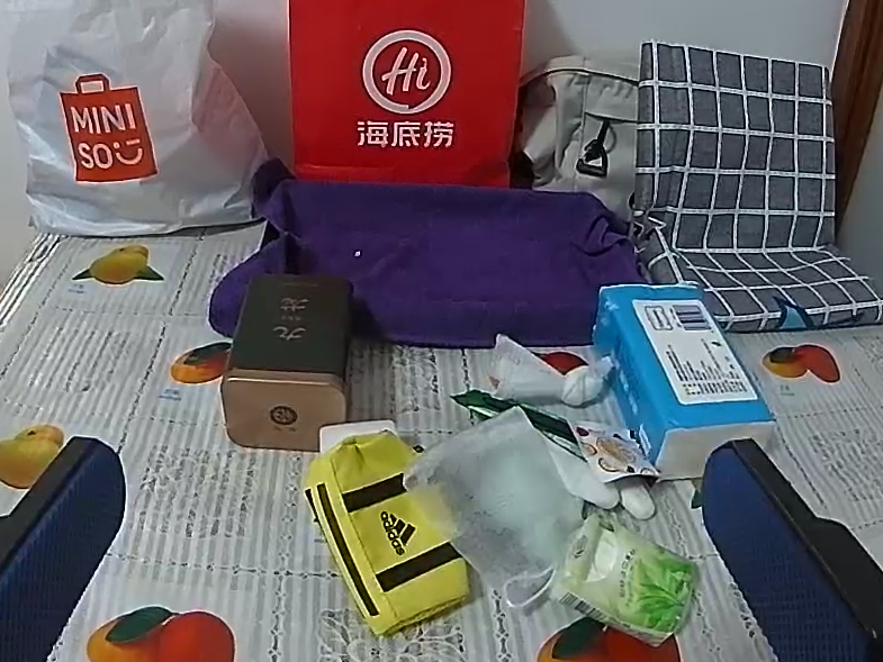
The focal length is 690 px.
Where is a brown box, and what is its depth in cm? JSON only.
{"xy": [287, 366], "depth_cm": 42.9}
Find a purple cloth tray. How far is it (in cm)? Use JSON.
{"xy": [428, 254], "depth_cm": 66.0}
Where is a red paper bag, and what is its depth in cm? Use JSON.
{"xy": [407, 63], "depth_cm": 65.2}
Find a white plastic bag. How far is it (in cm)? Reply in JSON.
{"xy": [113, 97], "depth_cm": 55.4}
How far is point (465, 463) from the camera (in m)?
0.388
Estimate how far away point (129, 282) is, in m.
0.596
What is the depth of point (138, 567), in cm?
35.2
